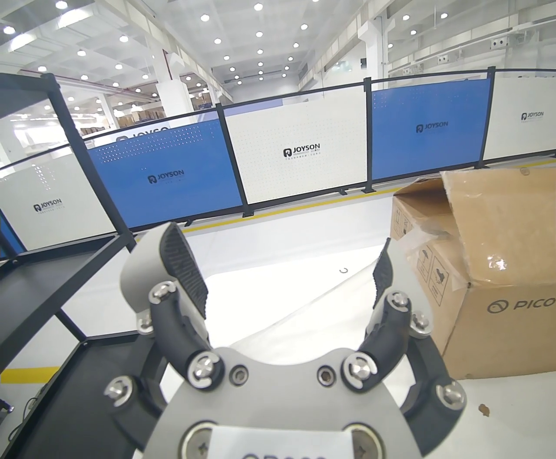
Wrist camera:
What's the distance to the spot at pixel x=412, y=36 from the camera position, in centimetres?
Roughly 448.3 centimetres.
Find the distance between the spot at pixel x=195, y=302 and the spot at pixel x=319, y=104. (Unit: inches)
Around 93.7 inches, point to point.
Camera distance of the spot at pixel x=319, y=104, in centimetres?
Estimated at 205.4 centimetres.
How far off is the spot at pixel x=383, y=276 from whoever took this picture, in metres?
It's roughly 0.107 metres from the lens.
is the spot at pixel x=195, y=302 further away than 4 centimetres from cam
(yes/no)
yes
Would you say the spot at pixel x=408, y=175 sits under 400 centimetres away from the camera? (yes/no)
yes
